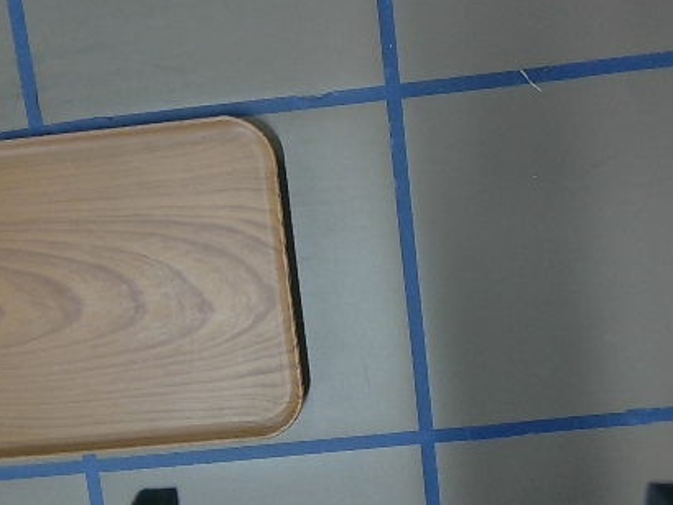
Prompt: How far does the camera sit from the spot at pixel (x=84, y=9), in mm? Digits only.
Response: 505

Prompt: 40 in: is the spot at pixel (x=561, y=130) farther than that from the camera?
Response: No.

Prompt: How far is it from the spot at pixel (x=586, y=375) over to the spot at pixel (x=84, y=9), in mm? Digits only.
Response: 419

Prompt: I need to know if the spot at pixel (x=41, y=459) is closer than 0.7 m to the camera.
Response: Yes.

